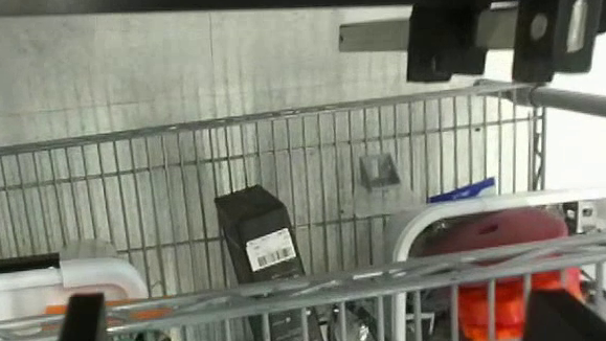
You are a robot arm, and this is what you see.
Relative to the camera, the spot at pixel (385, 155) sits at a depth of 100 centimeters.
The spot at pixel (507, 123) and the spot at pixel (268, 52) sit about 32 centimeters from each other.
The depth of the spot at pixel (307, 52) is 106 centimeters.
